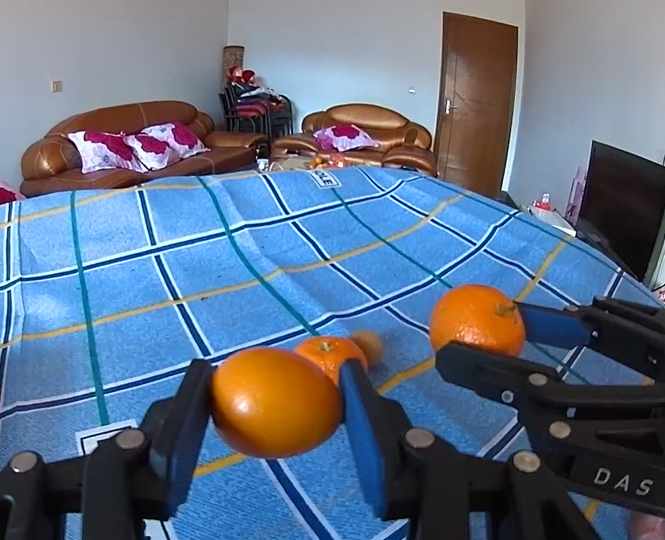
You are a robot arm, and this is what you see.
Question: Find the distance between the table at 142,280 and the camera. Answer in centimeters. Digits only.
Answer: 29.8

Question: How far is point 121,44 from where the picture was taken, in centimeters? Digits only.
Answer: 236.6

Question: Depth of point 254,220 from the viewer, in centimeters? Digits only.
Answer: 38.8

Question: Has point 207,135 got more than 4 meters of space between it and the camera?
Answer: no

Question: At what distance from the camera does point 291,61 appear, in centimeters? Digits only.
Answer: 383.4

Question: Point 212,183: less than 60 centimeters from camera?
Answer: yes

